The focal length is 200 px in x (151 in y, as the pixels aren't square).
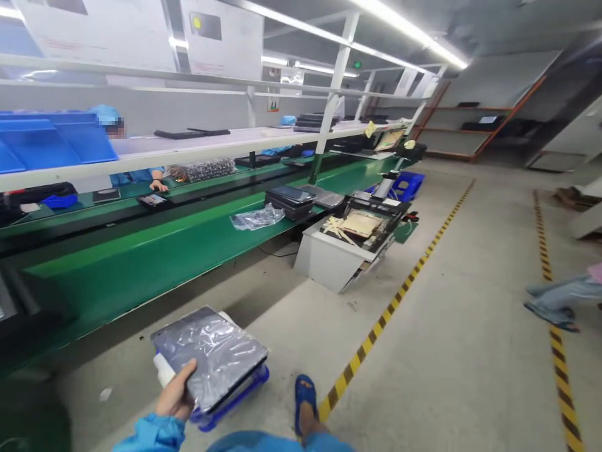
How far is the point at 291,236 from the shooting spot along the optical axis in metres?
1.900

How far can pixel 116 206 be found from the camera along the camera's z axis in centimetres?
102.9

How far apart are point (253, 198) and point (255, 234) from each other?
390mm

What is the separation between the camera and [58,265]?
1.839ft

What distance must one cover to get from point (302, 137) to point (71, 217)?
4.975ft

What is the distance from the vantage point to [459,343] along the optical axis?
4.795 feet

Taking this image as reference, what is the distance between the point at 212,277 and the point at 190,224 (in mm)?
558

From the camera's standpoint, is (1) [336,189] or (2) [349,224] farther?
(1) [336,189]

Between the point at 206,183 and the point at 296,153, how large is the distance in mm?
1413

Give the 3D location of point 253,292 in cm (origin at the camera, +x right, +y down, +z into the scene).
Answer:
(-33.1, 61.9, 134.2)

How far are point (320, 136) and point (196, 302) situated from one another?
162.0 centimetres

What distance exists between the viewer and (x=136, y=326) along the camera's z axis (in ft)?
3.039

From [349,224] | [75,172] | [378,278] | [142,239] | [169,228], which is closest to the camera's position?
[75,172]

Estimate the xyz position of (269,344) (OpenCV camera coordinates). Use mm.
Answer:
(-181, 890, 1106)

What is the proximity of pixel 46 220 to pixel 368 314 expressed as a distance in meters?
2.193

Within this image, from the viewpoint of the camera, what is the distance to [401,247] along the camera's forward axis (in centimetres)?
228.4

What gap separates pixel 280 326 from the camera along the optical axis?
1.217 metres

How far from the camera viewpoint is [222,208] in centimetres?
109.1

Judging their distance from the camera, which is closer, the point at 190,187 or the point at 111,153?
the point at 111,153

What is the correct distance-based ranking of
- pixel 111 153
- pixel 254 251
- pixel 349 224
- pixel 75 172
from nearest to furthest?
pixel 75 172
pixel 111 153
pixel 349 224
pixel 254 251

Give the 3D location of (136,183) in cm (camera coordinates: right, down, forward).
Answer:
(-144.7, -50.2, 148.4)

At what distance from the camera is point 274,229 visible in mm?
1042

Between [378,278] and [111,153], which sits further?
[378,278]
